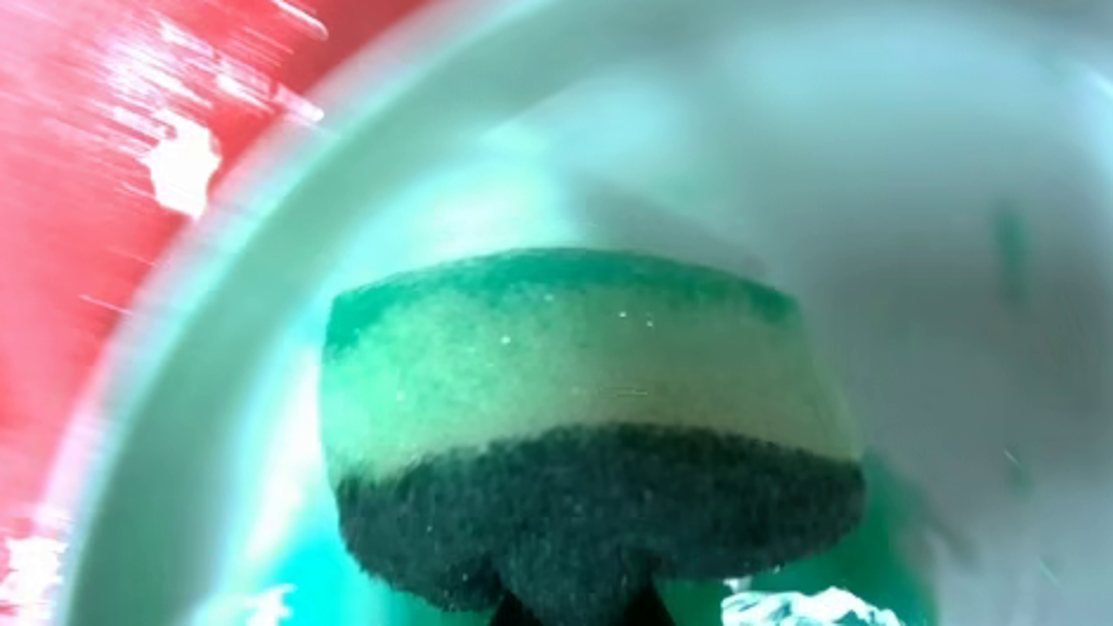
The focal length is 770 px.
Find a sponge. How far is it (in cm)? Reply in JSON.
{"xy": [589, 435], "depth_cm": 8.3}
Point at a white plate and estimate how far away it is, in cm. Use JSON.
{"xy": [960, 116], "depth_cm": 9.4}
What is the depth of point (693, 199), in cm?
9.2
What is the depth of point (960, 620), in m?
0.117
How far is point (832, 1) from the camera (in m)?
0.086
